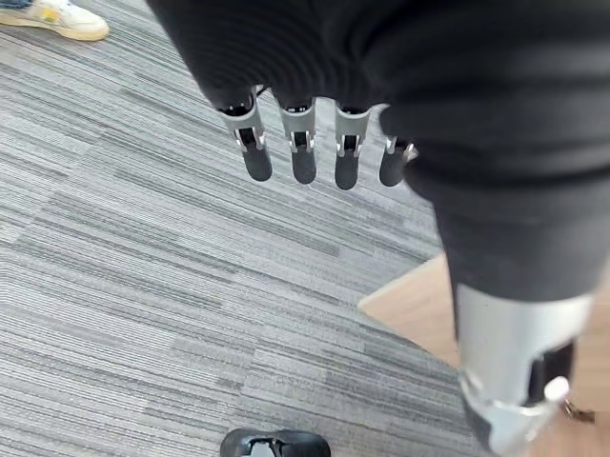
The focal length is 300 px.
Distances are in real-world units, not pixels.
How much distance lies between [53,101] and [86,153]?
0.141 metres

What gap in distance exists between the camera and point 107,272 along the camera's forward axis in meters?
0.499

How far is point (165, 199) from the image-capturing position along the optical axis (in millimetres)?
583

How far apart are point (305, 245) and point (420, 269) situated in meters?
0.266

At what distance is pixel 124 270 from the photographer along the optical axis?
20.02 inches

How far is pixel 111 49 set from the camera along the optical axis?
2.242ft

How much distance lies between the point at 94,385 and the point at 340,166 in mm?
492

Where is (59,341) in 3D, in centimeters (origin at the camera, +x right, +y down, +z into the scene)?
(-37.4, 14.0, 44.5)

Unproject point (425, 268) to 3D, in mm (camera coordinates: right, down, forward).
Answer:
(164, 32, 431)

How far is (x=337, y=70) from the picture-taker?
70 mm

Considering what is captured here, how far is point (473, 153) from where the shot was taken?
51 millimetres

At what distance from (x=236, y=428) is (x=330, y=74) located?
528 mm

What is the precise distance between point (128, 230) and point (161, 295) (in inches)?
5.33

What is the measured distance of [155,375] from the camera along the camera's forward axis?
46.5 centimetres

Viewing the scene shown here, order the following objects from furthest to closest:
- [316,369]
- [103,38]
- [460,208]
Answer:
[103,38]
[316,369]
[460,208]

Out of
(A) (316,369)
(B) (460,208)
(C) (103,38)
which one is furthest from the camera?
(C) (103,38)

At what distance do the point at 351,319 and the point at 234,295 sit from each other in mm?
231

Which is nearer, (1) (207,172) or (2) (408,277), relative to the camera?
(2) (408,277)

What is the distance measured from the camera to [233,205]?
62.5cm

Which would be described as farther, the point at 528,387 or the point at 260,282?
the point at 260,282

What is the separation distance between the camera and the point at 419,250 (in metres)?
0.735

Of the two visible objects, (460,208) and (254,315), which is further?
(254,315)

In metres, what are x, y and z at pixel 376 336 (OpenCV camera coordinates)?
(0.127, 0.179, 0.594)
